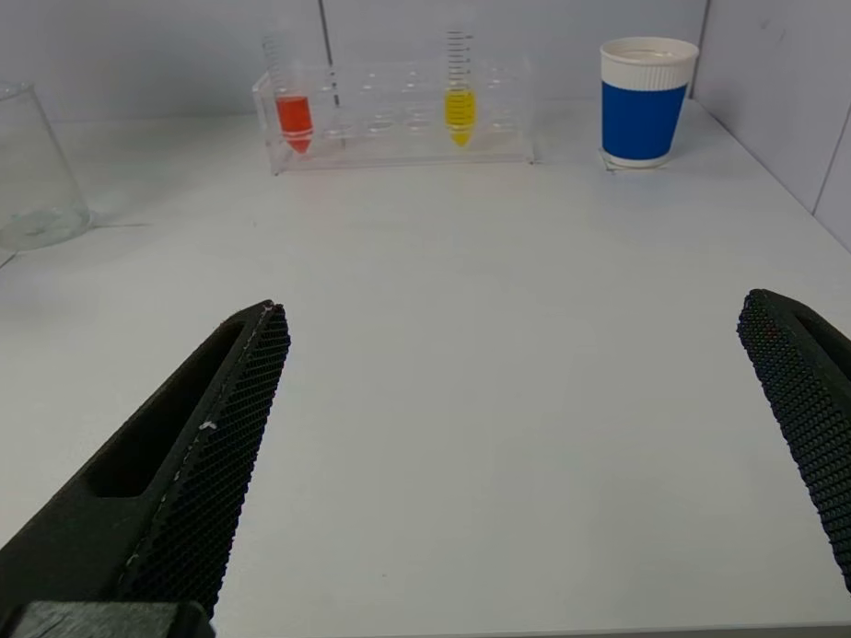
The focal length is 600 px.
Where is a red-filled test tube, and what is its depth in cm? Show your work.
Location: (293, 109)
Endpoints: (290, 95), (302, 152)
Apparent size = sqrt((302 - 290)^2 + (152 - 95)^2) = 58 px
Actual size: about 4.8 cm
Depth = focal length * actual size / apparent size = 600 * 4.8 / 58 = 49.7 cm
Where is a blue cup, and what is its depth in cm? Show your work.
Location: (649, 63)
Endpoints: (650, 37), (650, 167)
Apparent size = 167 - 37 = 130 px
Actual size: about 10.8 cm
Depth = focal length * actual size / apparent size = 600 * 10.8 / 130 = 49.8 cm
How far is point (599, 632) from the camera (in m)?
0.21
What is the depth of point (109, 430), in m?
0.29
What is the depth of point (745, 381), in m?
0.31
